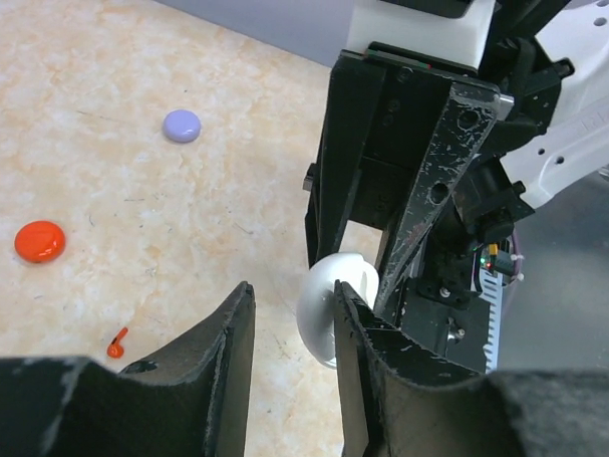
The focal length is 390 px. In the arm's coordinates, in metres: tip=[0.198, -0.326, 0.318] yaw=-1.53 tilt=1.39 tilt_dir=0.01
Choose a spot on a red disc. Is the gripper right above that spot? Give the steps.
Red disc: pixel (39, 243)
Where the gripper would land: (259, 402)
Error right in the image ≈ -0.248 m
Error up in the image ≈ 0.150 m
Image right, in the arm's axes = (cos(yaw), sin(yaw)) = (cos(-1.53), sin(-1.53)) = (0.041, -0.999)
Image up, in the arm's axes = (-sin(yaw), cos(yaw)) = (0.999, 0.041)
Move = error right × image right + error up × image up = -0.248 × (0.041, -0.999) + 0.150 × (0.999, 0.041) = (0.140, 0.254) m
Target = tip + move = (0.198, -0.326) + (0.140, 0.254) = (0.338, -0.072) m
Length of the move = √(0.140² + 0.254²) = 0.290 m
Lined up (within 0.02 m)? 0.290 ≥ 0.02, so no
